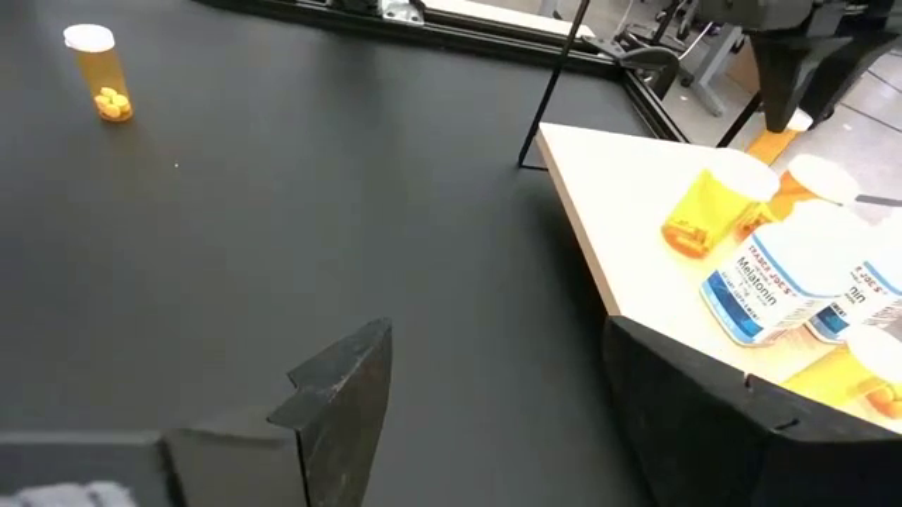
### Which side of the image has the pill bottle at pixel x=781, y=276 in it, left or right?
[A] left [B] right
B

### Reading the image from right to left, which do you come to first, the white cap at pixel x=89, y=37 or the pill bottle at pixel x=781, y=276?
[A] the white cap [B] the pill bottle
B

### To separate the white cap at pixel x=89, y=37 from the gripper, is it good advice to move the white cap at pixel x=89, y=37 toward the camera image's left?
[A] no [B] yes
B

